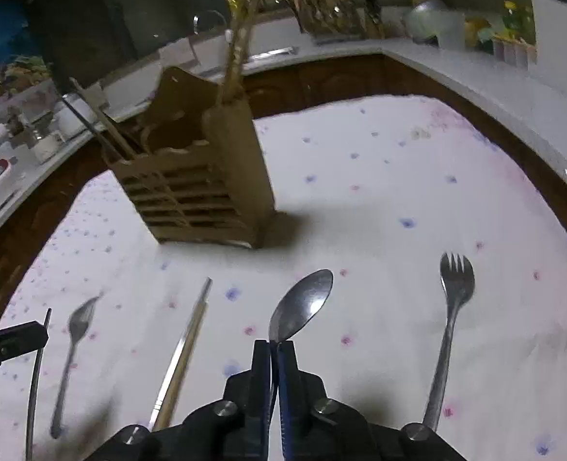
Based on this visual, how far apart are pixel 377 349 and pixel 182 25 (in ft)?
6.816

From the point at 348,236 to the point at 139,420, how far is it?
236 mm

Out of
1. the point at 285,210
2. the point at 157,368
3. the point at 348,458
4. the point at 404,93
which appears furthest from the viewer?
the point at 404,93

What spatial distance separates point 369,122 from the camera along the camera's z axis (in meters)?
0.457

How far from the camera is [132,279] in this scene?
11.70 inches

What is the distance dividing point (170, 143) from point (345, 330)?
22.4 centimetres

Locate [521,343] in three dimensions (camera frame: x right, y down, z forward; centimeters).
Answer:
(16.7, 7.0, 14.7)

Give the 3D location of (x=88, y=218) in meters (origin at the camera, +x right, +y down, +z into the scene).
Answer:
(-0.360, -0.034, 0.471)

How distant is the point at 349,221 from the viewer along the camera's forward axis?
28.5 cm

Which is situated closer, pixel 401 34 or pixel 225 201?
pixel 225 201

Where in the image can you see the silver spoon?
[302, 306]

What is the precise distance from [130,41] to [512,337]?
233.3 cm

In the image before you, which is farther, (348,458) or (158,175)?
(158,175)

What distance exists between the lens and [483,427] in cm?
11.7

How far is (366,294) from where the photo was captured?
0.708 feet

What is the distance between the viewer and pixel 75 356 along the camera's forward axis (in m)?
0.228

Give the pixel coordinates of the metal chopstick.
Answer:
(33, 399)

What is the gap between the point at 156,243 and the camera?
337mm

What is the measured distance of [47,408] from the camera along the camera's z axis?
0.183 meters
